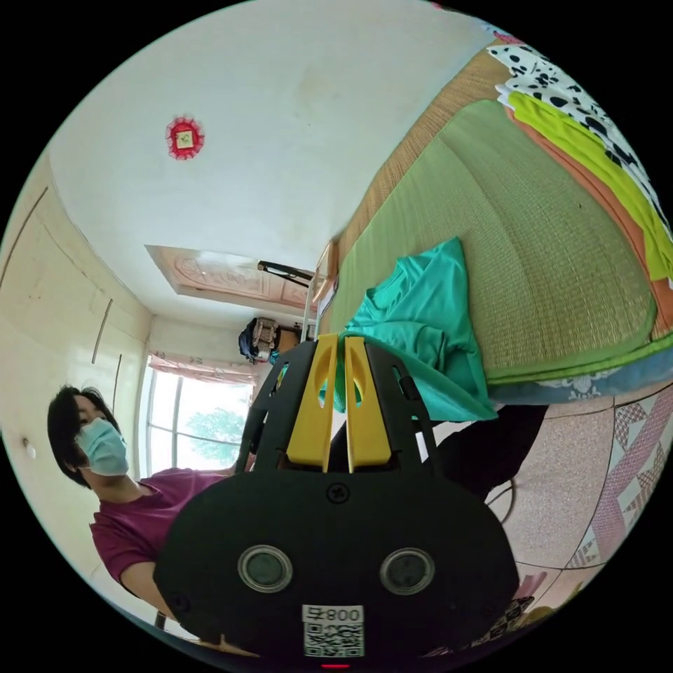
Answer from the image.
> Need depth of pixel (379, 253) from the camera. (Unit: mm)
From the lens, pixel (379, 253) is about 845 mm away.
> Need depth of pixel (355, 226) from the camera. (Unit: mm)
From the lens, pixel (355, 226) is about 1203 mm away.
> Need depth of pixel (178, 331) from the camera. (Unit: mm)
From the lens, pixel (178, 331) is about 3391 mm away.
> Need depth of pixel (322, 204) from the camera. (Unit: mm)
From the lens, pixel (322, 204) is about 1209 mm away.
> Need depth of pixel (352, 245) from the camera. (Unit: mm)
From the lens, pixel (352, 245) is about 1207 mm away.
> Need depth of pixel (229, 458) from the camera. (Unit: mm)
From the lens, pixel (229, 458) is about 3541 mm away.
